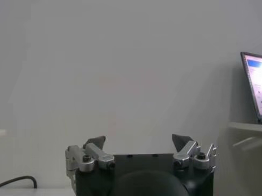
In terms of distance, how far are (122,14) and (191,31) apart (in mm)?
249

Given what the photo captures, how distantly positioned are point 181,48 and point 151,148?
354 millimetres

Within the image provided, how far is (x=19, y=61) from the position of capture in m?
0.500

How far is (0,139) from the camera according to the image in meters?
0.470

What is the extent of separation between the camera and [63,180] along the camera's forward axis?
1.614 feet

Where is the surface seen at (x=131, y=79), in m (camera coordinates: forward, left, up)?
(0.558, 0.000, 0.056)

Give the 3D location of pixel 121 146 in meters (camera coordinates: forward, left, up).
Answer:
(0.537, 0.028, -0.149)

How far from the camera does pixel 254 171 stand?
2.087 feet

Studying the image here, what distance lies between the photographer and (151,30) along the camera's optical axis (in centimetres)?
58.5

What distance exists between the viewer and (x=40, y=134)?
0.492 m

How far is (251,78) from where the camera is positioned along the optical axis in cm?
60.2

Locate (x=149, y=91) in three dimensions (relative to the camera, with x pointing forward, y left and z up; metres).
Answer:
(0.569, -0.061, 0.020)

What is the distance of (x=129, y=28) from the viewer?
0.569 meters

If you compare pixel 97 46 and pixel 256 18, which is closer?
pixel 97 46

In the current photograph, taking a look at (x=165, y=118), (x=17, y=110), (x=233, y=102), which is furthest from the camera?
(x=233, y=102)

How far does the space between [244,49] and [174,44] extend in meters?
0.299

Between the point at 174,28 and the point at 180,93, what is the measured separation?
0.733 ft

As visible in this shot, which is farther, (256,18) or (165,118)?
(256,18)

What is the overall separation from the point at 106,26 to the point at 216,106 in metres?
0.464

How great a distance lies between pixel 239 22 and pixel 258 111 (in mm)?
358

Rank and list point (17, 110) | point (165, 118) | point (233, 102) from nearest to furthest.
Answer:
point (17, 110) < point (165, 118) < point (233, 102)

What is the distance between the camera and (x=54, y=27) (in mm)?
524

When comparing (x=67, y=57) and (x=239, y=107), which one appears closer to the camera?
(x=67, y=57)
